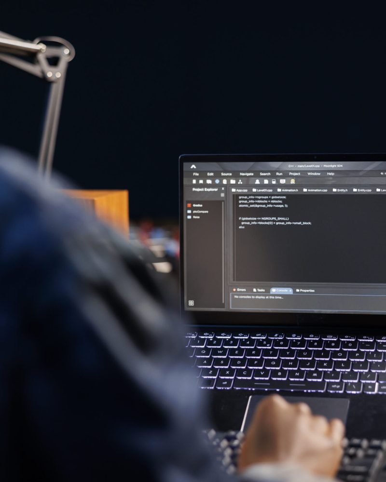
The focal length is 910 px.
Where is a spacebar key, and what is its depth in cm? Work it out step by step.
Location: (279, 385)
Edges: (233, 384), (324, 387)
Apparent size = sqrt((324 - 233)^2 + (387 - 384)^2) = 91 px
Actual size ≈ 9.8 cm
Distance from the camera = focal length * actual size / apparent size = 910 * 9.8 / 91 = 98.0 cm
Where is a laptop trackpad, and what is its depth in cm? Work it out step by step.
Location: (313, 403)
Edges: (246, 409), (348, 405)
Apparent size = sqrt((348 - 246)^2 + (409 - 405)^2) = 102 px
Actual size ≈ 10.4 cm
Distance from the camera = focal length * actual size / apparent size = 910 * 10.4 / 102 = 92.8 cm
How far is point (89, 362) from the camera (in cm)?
54.8
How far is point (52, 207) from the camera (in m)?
0.56
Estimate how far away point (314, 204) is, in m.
1.12
